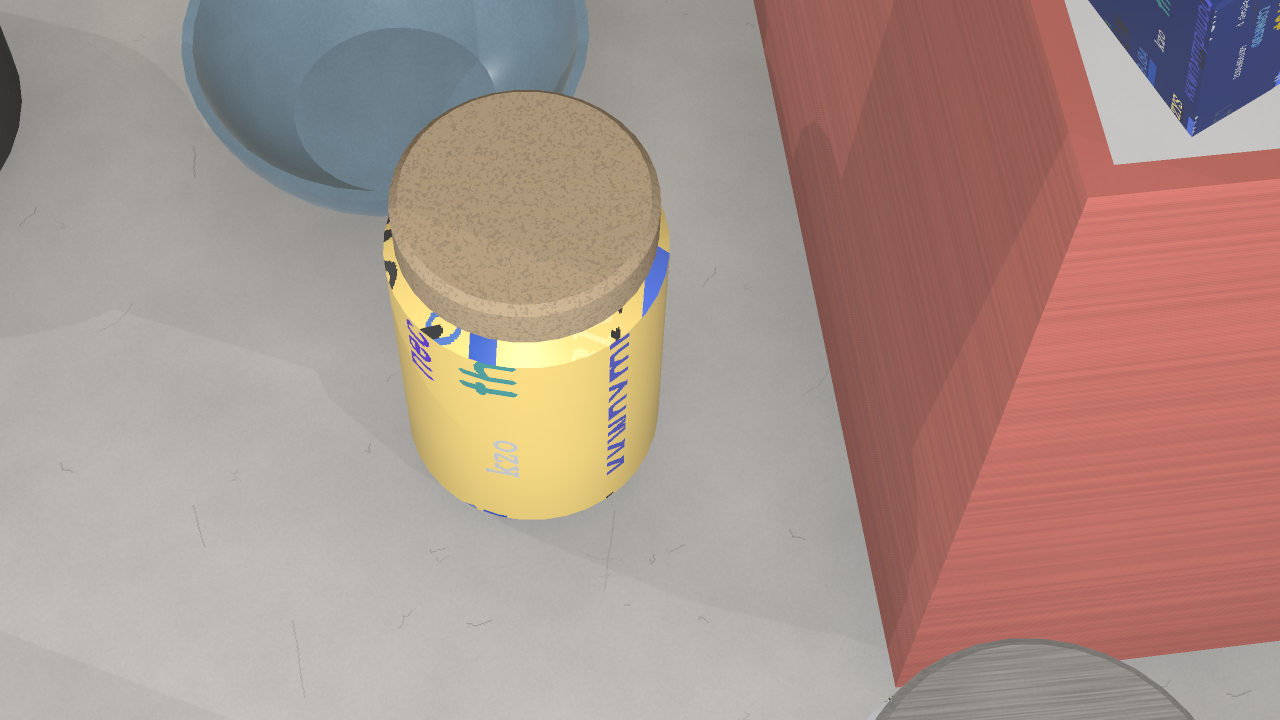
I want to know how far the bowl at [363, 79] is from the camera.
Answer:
589 millimetres
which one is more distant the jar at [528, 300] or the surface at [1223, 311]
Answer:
The jar at [528, 300]
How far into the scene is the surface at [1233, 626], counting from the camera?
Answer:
501 millimetres
